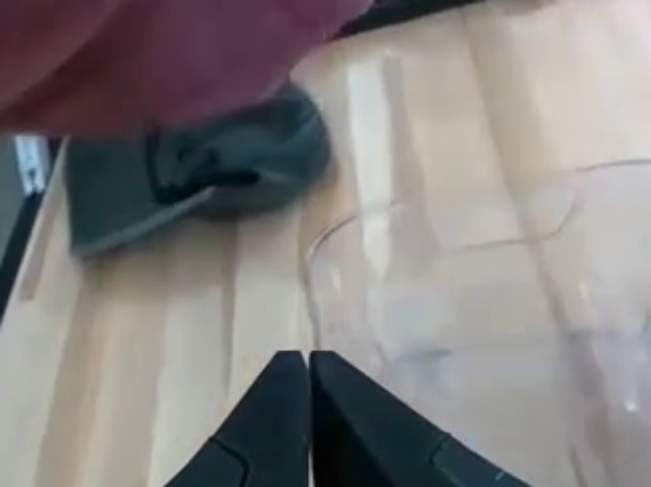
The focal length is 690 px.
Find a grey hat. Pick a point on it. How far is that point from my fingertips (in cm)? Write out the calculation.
Where the fingertips would meet: at (320, 389), depth ≈ 10.9 cm
Grey hat: at (225, 168), depth ≈ 46.5 cm
Ahead = object depth − fingertip depth = 46.5 − 10.9 = 35.6 cm
Right of the fingertips ≈ -2.9 cm
Down from the fingertips ≈ -8.9 cm
Total distance = √(ahead² + right² + down²) = √(35.6² + (-2.9)² + (-8.9)²) = 36.8 cm
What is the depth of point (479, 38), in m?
0.55
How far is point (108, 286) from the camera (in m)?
0.50
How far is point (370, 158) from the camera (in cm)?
49.6
